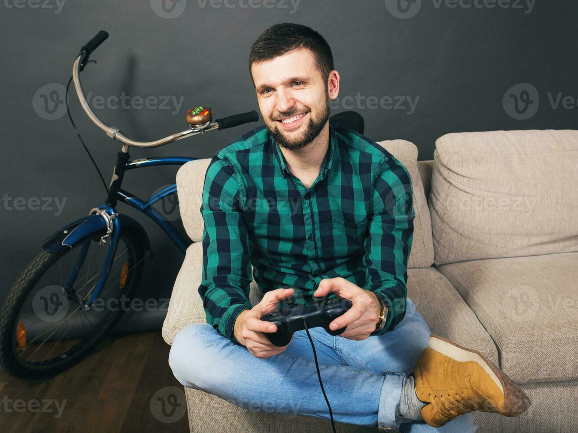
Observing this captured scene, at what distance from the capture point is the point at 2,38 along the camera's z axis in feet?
5.84

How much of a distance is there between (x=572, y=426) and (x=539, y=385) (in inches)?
6.7

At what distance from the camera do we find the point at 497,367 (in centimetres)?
100

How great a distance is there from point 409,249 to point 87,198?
1402 millimetres

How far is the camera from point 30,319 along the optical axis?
2001 mm

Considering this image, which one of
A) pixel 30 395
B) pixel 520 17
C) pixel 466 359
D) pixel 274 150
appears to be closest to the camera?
pixel 466 359

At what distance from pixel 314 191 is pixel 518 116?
1401mm

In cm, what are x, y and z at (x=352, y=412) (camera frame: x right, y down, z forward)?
(14, 45, 108)

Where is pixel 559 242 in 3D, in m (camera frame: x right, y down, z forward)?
(0.97, 0.09, 1.71)

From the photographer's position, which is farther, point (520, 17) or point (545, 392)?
point (520, 17)

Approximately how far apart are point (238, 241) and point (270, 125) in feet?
1.01

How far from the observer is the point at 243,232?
125 cm

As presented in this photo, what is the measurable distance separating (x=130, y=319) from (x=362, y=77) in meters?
1.45

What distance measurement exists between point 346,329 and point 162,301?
1.38 m

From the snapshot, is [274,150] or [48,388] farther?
[48,388]

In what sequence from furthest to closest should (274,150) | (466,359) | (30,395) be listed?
(30,395), (274,150), (466,359)

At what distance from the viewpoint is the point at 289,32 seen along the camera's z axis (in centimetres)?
116

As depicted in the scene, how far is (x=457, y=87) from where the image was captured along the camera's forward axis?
210cm

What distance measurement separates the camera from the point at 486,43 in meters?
2.05

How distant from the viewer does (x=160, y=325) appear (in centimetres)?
210

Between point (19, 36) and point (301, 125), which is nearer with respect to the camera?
point (301, 125)

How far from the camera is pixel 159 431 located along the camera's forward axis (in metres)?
1.55

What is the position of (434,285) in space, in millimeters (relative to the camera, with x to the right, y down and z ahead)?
(469, 224, 1538)
